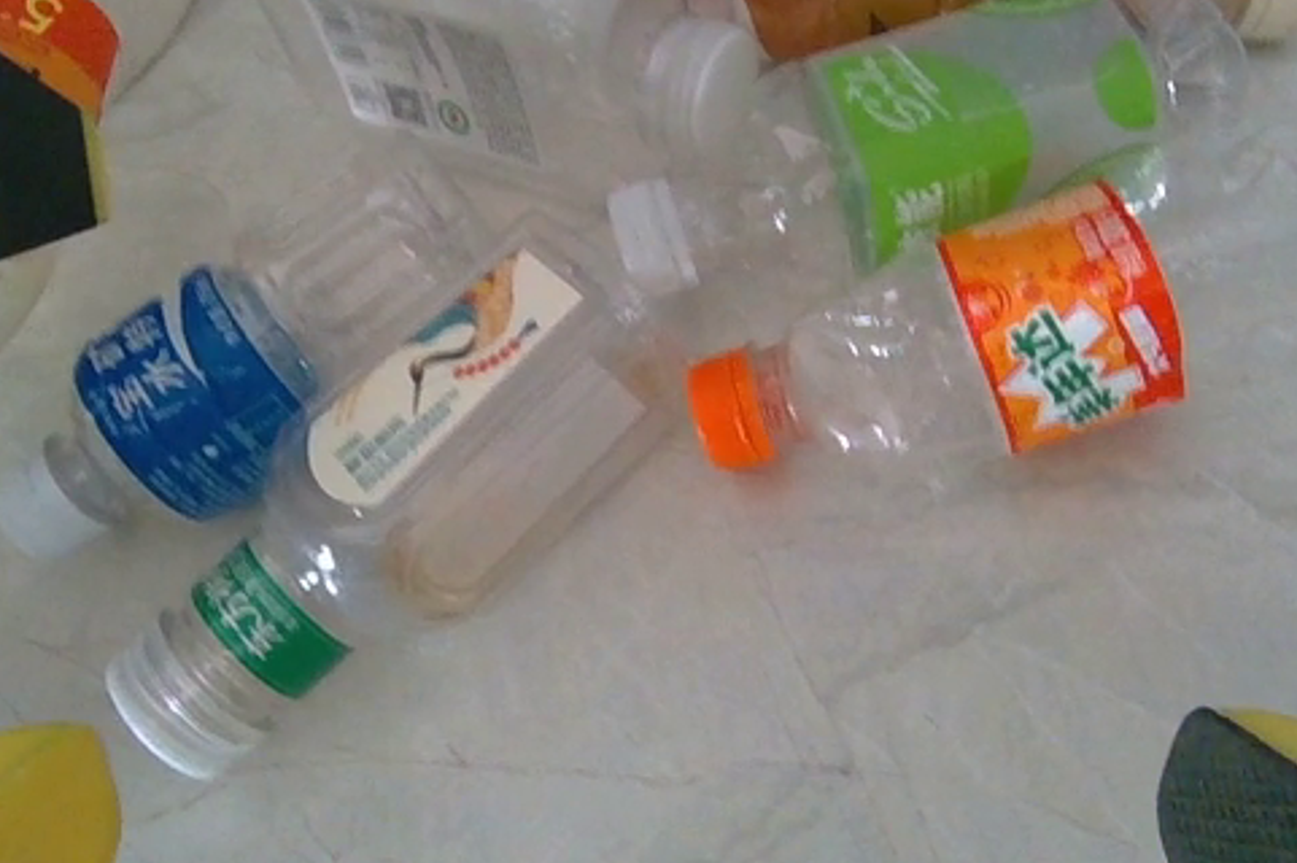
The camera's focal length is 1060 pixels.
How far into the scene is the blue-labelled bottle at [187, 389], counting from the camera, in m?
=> 0.286
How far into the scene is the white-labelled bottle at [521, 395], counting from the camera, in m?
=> 0.259
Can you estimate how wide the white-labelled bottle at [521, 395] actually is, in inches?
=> 2.6
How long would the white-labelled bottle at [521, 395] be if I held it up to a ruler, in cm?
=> 16.3
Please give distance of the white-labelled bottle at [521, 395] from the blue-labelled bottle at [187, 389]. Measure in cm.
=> 9.7
